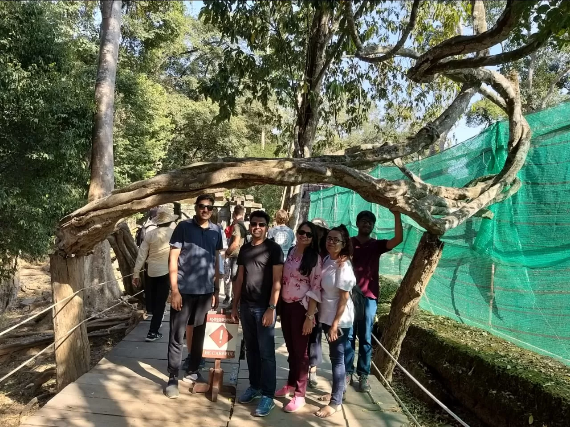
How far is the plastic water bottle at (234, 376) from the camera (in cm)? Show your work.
Edges: (237, 364), (234, 385)
Real span ≈ 20.0 cm
Apparent span = √((237 − 234)² + (385 − 364)²) = 21 px
Focal length ≈ 400 px
Distance from the camera = focal length × real span / apparent span = 400 × 20.0 / 21 = 381.0 cm
